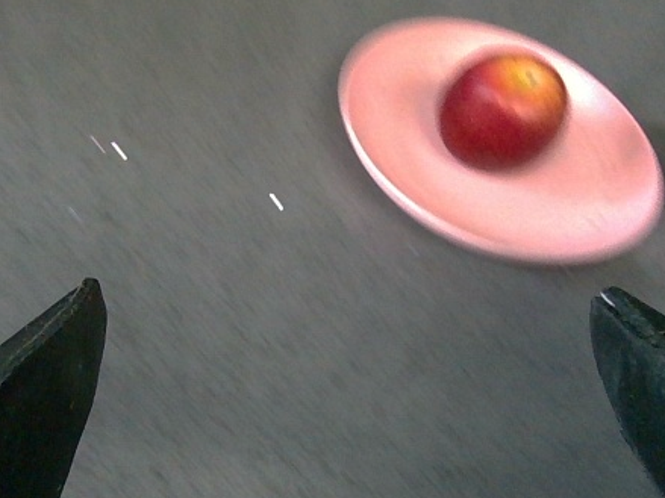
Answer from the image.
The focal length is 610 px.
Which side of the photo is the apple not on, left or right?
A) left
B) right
A
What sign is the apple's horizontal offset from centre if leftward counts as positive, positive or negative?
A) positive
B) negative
B
